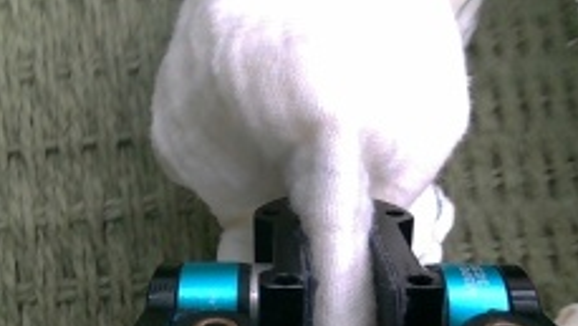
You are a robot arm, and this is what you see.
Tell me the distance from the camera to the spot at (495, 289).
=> 3.1 in.
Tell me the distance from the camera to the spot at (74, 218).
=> 6.0 in.
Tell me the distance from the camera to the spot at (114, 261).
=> 6.0 in.
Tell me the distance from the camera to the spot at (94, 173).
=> 6.2 in.
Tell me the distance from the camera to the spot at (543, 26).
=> 7.9 in.
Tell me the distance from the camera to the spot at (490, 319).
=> 2.8 in.
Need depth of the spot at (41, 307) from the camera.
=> 5.7 in.
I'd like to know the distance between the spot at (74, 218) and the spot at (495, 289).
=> 4.6 in.
